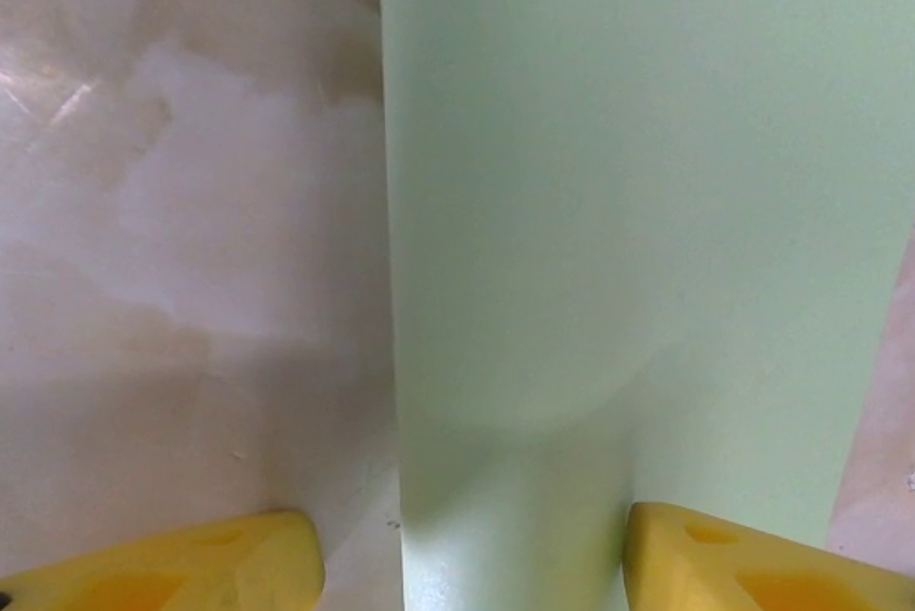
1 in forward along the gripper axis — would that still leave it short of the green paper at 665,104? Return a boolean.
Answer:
False
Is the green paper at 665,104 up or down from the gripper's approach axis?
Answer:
Up
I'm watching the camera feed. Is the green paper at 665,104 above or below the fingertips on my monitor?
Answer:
Above
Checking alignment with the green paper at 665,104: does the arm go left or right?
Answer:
Right
